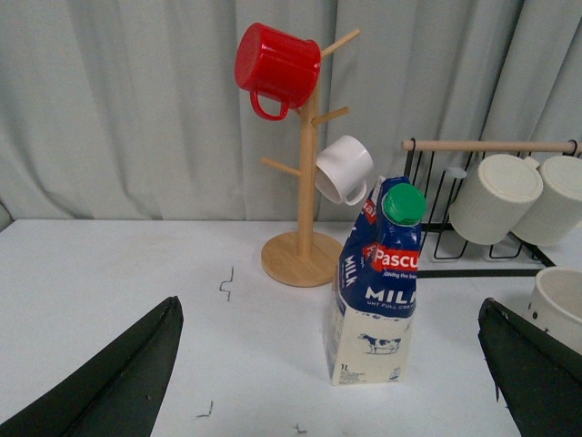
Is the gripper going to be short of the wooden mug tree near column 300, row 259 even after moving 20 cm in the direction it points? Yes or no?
yes
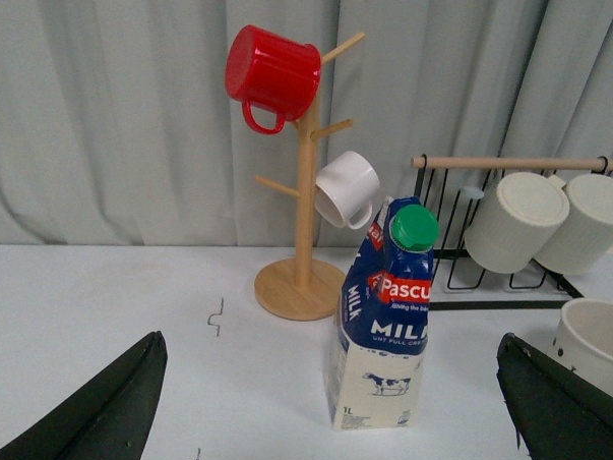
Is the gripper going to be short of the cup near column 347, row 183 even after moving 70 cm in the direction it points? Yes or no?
no
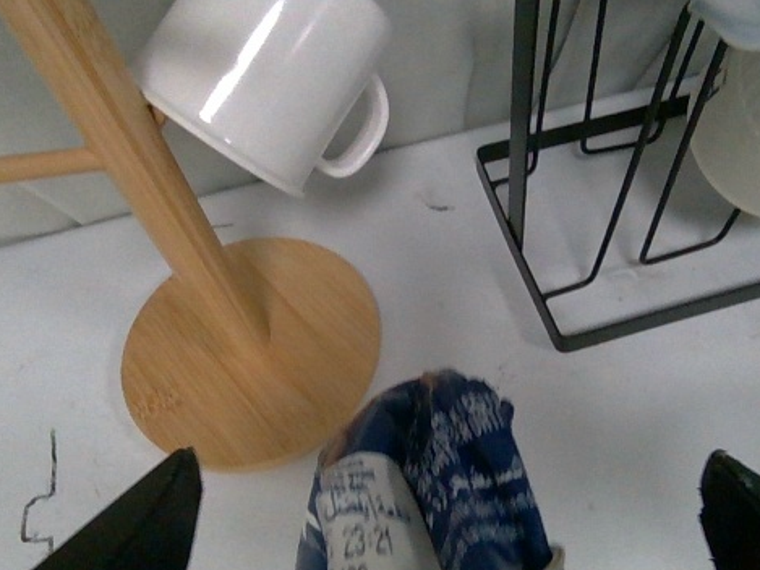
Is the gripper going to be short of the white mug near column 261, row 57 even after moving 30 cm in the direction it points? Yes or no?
no
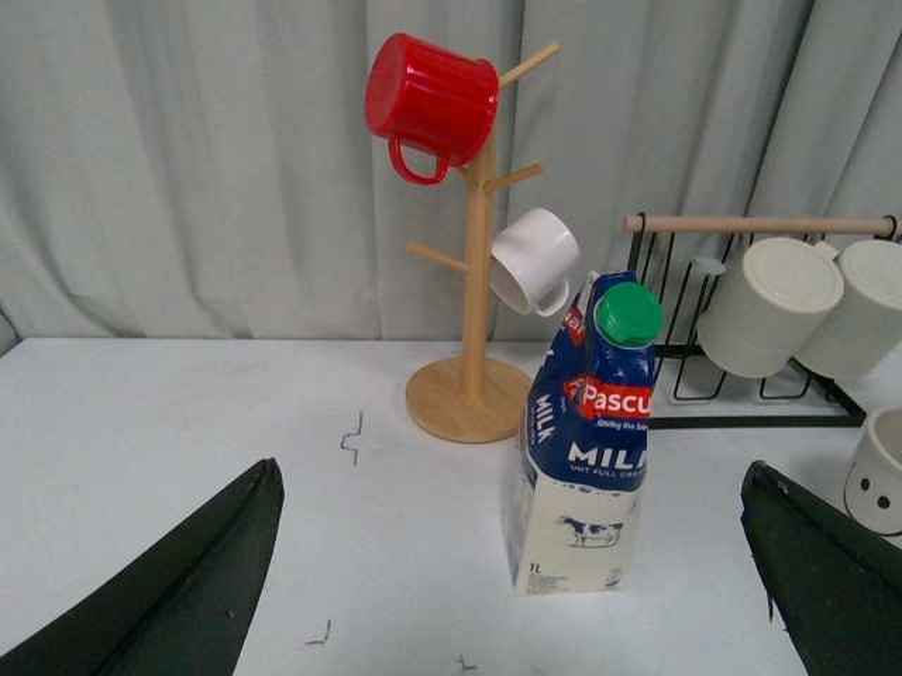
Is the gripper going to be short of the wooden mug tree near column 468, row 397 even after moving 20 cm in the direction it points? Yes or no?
yes
